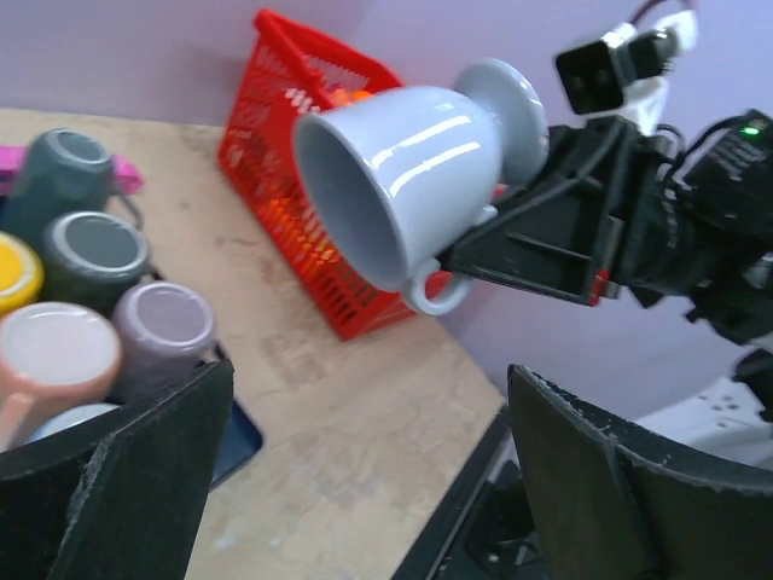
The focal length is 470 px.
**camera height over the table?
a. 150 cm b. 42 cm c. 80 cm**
b

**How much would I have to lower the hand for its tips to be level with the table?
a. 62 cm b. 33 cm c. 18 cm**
b

